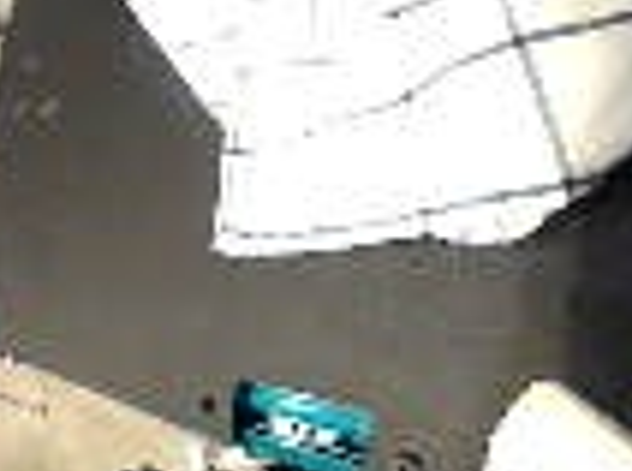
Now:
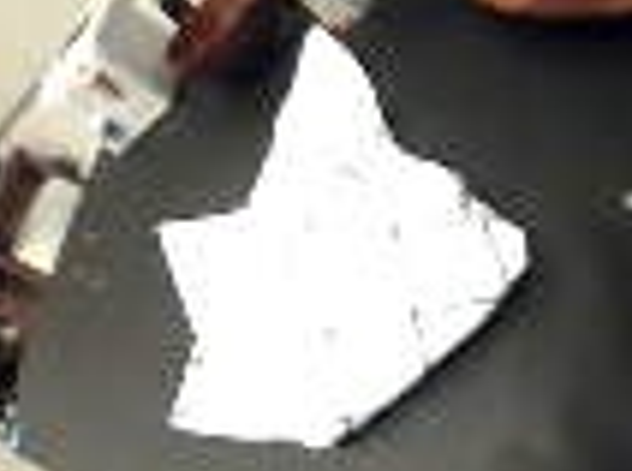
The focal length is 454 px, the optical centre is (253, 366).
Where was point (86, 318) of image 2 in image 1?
[42, 157]
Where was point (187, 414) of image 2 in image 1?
[245, 226]
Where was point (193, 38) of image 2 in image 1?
out of view
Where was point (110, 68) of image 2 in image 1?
out of view
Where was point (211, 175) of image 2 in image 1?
out of view
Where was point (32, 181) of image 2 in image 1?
out of view
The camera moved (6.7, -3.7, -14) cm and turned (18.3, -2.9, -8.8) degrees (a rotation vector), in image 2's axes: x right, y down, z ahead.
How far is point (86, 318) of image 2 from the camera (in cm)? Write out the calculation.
In image 1: (42, 157)
Lens distortion: too large to triangulate
Estimated depth ≈ 66.2 cm
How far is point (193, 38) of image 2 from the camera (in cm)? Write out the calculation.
In image 1: out of view, so can't triangulate
Estimated depth ≈ 57.8 cm
